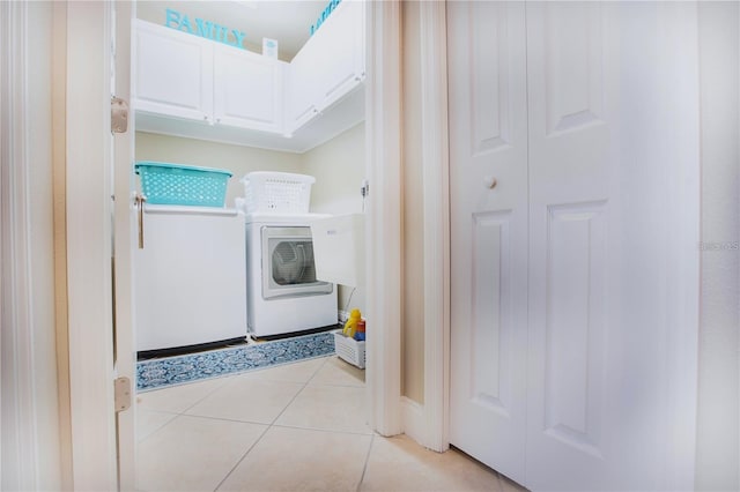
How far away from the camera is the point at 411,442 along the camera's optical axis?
1.16m

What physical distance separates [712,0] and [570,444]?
36.6 inches

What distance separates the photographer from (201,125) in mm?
2545

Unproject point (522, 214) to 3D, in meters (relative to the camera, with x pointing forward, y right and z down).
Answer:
(0.92, 0.40, -0.08)

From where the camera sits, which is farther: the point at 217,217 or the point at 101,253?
the point at 217,217

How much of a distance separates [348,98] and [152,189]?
1.28m

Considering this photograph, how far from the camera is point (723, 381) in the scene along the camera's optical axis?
61 centimetres

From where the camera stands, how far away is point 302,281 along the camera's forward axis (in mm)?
2480

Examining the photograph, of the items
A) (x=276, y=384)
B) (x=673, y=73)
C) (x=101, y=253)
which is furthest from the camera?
(x=276, y=384)

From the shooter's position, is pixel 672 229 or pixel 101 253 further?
pixel 101 253

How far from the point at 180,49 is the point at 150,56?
7.6 inches

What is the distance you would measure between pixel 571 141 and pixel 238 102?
2.39 m

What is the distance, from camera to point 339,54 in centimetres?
208

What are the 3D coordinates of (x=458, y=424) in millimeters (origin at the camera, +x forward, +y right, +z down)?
(1096, 277, 560)

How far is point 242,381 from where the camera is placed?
1667 millimetres

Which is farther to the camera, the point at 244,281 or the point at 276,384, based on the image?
the point at 244,281

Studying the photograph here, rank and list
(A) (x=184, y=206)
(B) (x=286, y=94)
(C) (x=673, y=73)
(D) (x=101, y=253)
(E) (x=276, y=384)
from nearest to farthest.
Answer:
1. (C) (x=673, y=73)
2. (D) (x=101, y=253)
3. (E) (x=276, y=384)
4. (A) (x=184, y=206)
5. (B) (x=286, y=94)

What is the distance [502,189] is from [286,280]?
5.82ft

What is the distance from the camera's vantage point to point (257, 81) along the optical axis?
103 inches

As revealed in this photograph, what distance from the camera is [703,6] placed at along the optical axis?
623 mm

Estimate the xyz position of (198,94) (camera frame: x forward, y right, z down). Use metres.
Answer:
(2.39, -1.18, -1.04)

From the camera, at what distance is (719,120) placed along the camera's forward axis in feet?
2.00

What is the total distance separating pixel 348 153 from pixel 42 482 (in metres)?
2.30
